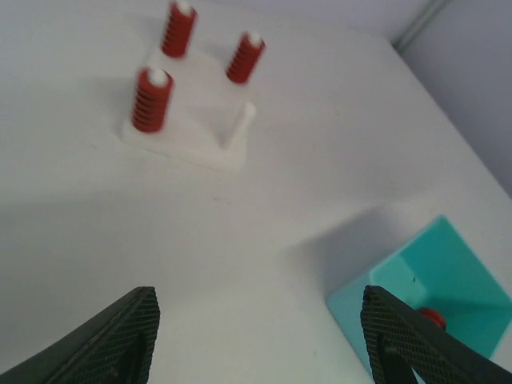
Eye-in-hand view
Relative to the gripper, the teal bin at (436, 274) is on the right.
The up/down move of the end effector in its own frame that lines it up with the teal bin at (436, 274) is 14.8 cm down.
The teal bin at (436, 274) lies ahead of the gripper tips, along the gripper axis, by 19.4 cm.
